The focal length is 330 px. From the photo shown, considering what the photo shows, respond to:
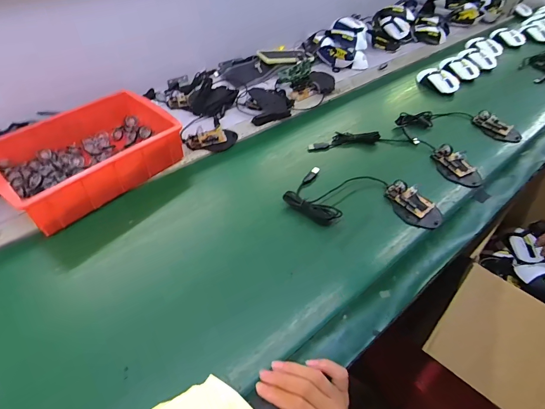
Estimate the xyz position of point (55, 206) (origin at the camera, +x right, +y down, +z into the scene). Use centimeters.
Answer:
(-33.5, 0.3, 50.0)

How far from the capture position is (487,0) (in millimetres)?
1277

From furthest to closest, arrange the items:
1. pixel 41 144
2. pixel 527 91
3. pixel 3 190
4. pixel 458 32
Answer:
pixel 458 32
pixel 527 91
pixel 41 144
pixel 3 190

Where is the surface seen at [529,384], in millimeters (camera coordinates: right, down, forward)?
(383, 267, 512)

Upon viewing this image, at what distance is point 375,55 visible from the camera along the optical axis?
1042 mm

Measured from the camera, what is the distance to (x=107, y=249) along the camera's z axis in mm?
545

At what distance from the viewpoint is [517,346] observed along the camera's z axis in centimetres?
53.0

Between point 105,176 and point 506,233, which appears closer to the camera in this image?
point 105,176

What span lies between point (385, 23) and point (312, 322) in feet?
3.522

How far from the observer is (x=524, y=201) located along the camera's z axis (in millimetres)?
814

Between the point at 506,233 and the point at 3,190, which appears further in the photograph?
the point at 506,233

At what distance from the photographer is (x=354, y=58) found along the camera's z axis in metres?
0.955

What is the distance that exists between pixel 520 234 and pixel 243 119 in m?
0.748

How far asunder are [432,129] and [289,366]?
63.5cm

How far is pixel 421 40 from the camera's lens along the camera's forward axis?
1123 mm

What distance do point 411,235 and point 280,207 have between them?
22.6 centimetres

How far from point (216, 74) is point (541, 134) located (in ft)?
2.668

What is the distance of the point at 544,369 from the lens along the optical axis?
51.4cm

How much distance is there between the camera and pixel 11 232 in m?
0.528

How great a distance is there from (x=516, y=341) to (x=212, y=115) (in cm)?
71.5

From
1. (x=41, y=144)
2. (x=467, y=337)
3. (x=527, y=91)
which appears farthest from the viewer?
(x=527, y=91)

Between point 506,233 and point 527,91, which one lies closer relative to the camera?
point 506,233

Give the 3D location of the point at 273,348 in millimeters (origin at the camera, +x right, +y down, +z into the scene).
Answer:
(1, 185, 435)
